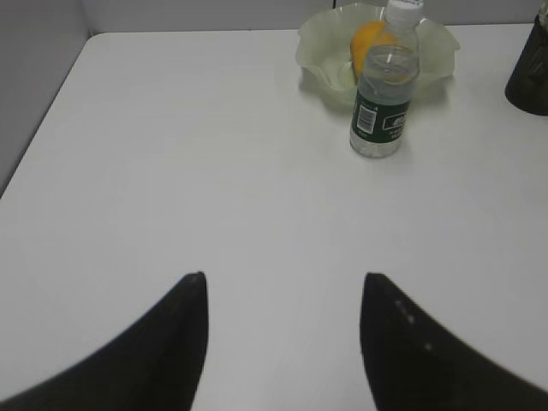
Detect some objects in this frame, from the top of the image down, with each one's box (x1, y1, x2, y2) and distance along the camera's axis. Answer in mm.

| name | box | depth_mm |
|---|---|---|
| clear plastic water bottle | [350, 0, 424, 158] | 409 |
| pale green bowl | [296, 3, 460, 105] | 596 |
| orange fruit | [350, 21, 396, 77] | 565 |

